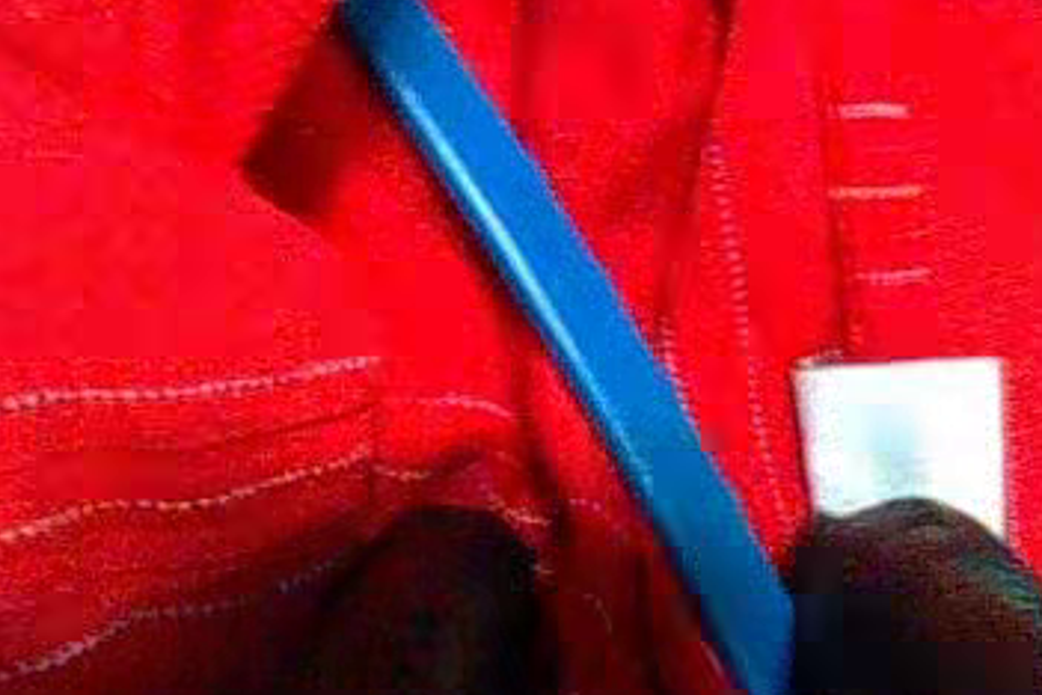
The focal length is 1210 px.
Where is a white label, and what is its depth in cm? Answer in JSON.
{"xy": [892, 429], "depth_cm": 9.6}
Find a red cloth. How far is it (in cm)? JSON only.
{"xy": [46, 301], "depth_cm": 7.2}
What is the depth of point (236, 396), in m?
0.077
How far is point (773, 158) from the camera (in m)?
0.096
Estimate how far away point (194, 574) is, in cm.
7.7
